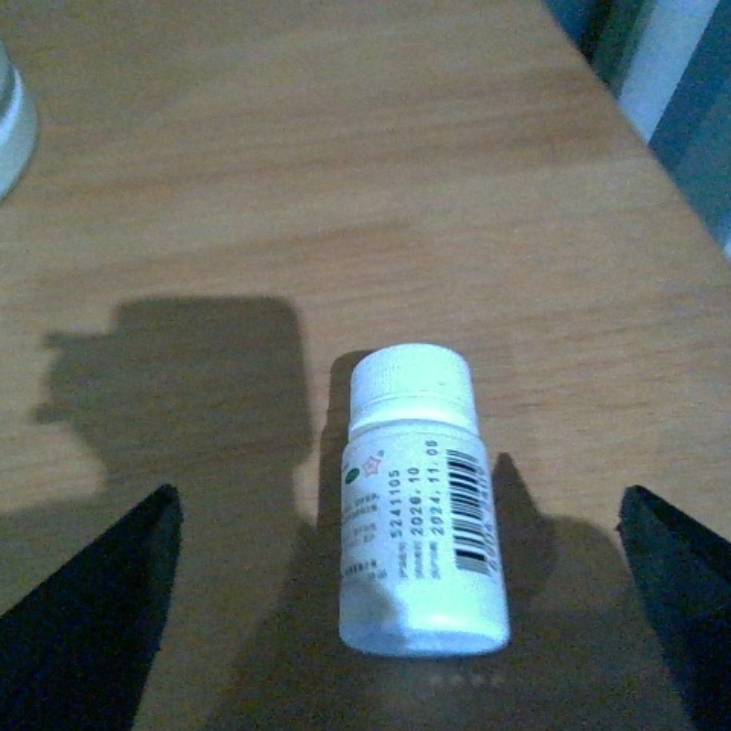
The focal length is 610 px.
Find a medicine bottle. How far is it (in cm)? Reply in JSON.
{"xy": [416, 501], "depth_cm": 11.1}
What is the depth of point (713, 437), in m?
0.144
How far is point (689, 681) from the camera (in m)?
0.086
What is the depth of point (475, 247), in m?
0.182
